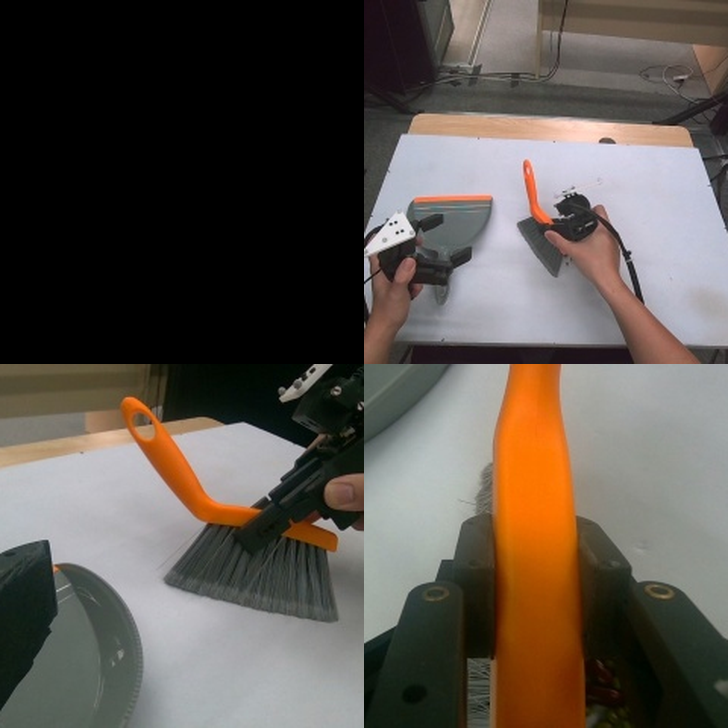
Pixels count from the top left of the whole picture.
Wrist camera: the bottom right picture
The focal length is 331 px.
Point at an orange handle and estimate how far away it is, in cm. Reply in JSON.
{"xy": [534, 516], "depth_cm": 8.1}
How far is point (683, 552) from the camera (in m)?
0.13
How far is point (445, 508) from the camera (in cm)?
16.6
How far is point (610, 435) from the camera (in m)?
0.15
